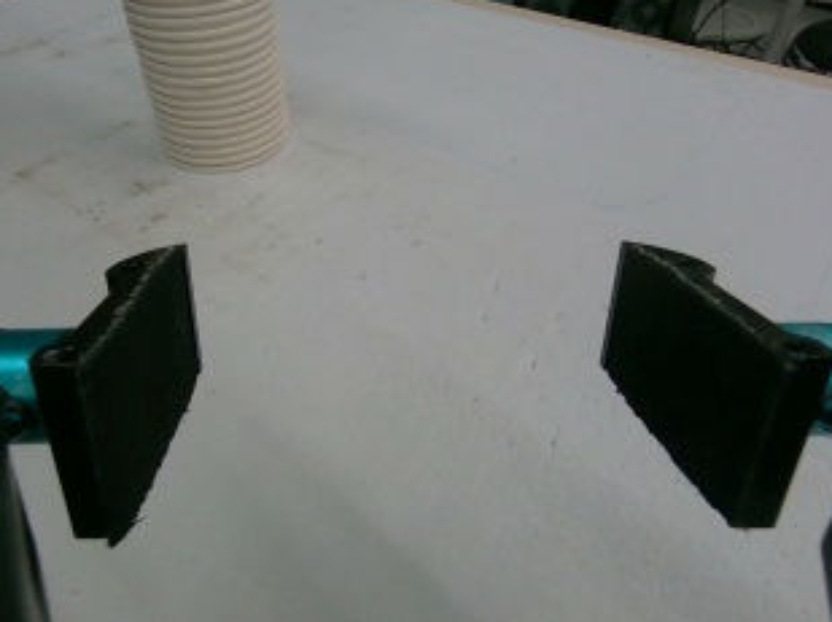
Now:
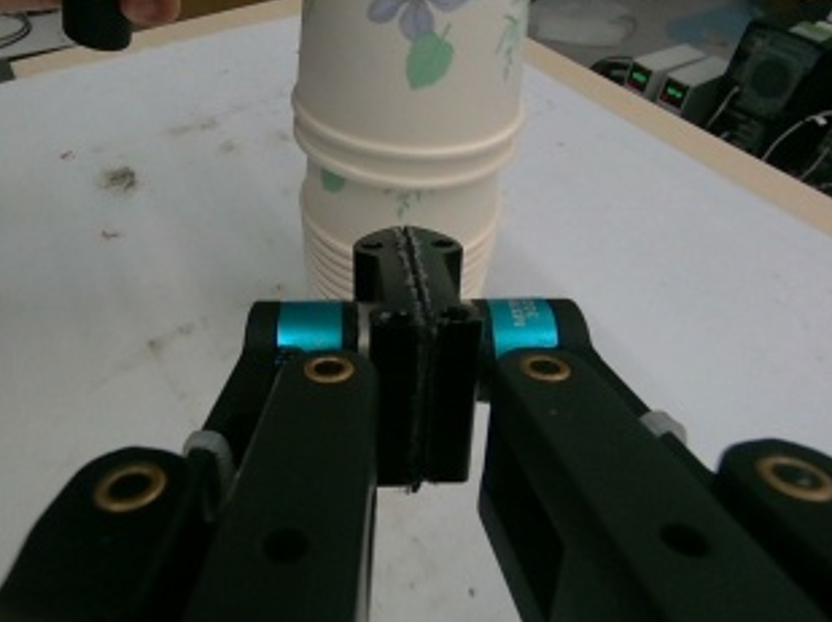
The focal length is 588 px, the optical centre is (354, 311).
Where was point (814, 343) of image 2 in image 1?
[552, 75]
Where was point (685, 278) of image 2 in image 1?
[456, 60]
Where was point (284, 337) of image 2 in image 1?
on the gripper
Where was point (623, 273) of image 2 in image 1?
[408, 65]
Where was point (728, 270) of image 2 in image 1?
[487, 51]
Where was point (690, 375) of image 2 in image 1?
[466, 106]
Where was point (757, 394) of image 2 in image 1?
[516, 106]
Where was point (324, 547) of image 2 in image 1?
on the gripper
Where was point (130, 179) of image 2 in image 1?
out of view
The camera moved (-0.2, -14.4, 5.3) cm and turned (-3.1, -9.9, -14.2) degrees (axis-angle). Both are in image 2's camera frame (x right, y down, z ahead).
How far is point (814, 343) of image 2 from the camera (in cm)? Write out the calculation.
Match in image 1: (552, 75)
Lens distortion: small
Without the rotation = (552, 75) rotated by (3.1, 9.9, 14.2) degrees = (743, 91)
Shift in y = 91 - 343 = -252 px
Pixels from centre = 91 - 311 = -220 px
Depth = (focal length · move down - pixels from centre · move ahead) / shift = (588 · (-14.4) - (-220) · 5.3) / (-252) = (-8467.2 - (-1166)) / (-252) = -7301.2 / (-252) = 29.0 cm
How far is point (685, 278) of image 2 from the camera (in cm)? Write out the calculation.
Match in image 1: (456, 60)
Lens distortion: small
Without the rotation = (456, 60) rotated by (3.1, 9.9, 14.2) degrees = (637, 55)
Shift in y = 55 - 278 = -223 px
Pixels from centre = 55 - 311 = -256 px
Depth = (focal length · move down - pixels from centre · move ahead) / shift = (588 · (-14.4) - (-256) · 5.3) / (-223) = (-8467.2 - (-1356.8)) / (-223) = -7110.4 / (-223) = 31.9 cm
